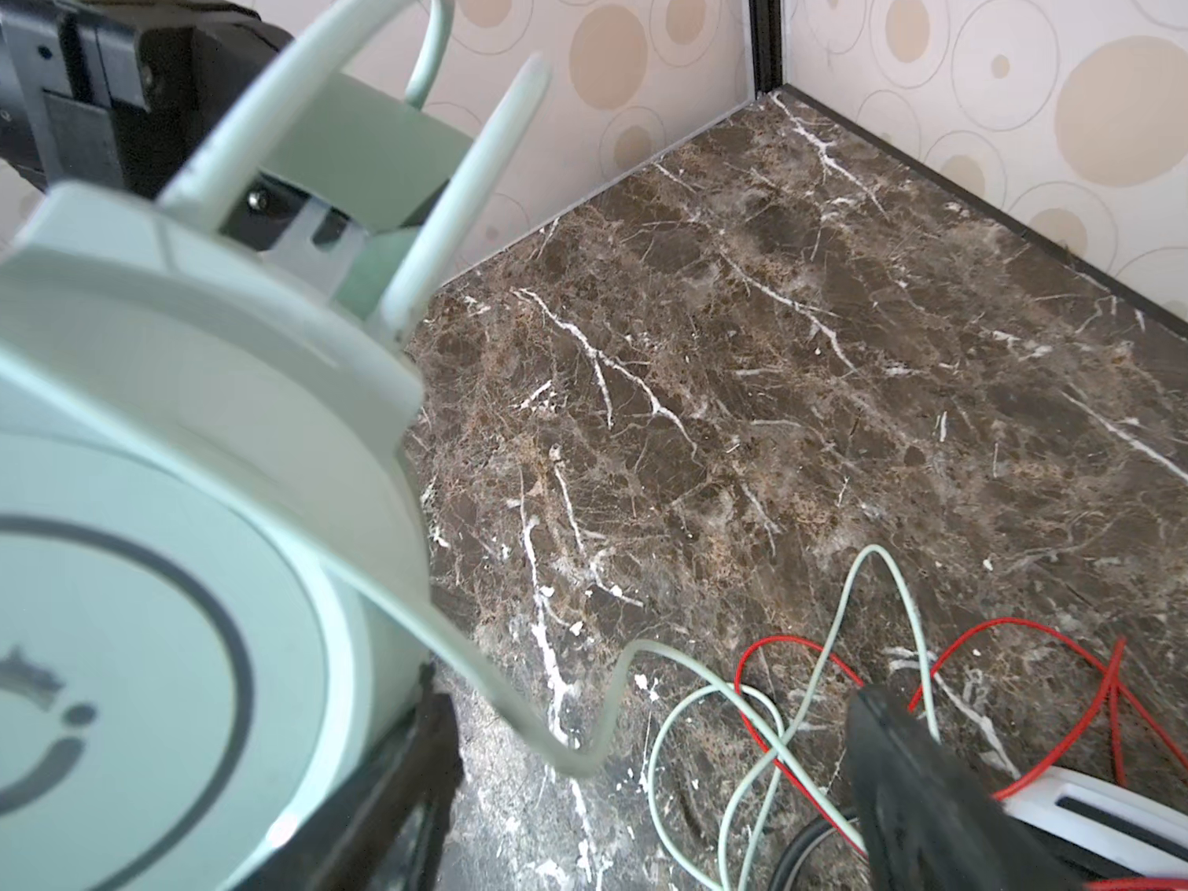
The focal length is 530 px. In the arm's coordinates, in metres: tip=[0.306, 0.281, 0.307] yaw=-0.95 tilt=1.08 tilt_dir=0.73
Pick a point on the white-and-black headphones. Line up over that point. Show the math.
White-and-black headphones: pixel (1110, 830)
Going straight down, the gripper lands at: (748, 773)
Error right in the picture ≈ 0.153 m
Error up in the picture ≈ -0.025 m
Picture right, in the arm's axes = (cos(yaw), sin(yaw)) = (cos(-0.95), sin(-0.95)) = (0.582, -0.813)
Picture up, in the arm's axes = (-sin(yaw), cos(yaw)) = (0.813, 0.582)
Move = error right · picture right + error up · picture up = 0.153 · (0.582, -0.813) + (-0.025) · (0.813, 0.582) = (0.069, -0.139) m
Goal = tip + move = (0.306, 0.281) + (0.069, -0.139) = (0.375, 0.142) m
Distance to move = √(0.069² + (-0.139)²) = 0.155 m
Lined up already (within 0.02 m)? 0.155 ≥ 0.02, so no
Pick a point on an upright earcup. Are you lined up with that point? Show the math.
Upright earcup: pixel (106, 559)
Going straight down, the gripper lands at: (748, 773)
Error right in the picture ≈ -0.050 m
Error up in the picture ≈ 0.010 m
Picture right, in the arm's axes = (cos(yaw), sin(yaw)) = (cos(-0.95), sin(-0.95)) = (0.582, -0.813)
Picture up, in the arm's axes = (-sin(yaw), cos(yaw)) = (0.813, 0.582)
Move = error right · picture right + error up · picture up = -0.050 · (0.582, -0.813) + 0.010 · (0.813, 0.582) = (-0.021, 0.046) m
Goal = tip + move = (0.306, 0.281) + (-0.021, 0.046) = (0.285, 0.327) m
Distance to move = √((-0.021)² + 0.046²) = 0.051 m
Lined up (within 0.02 m)? 0.051 ≥ 0.02, so no
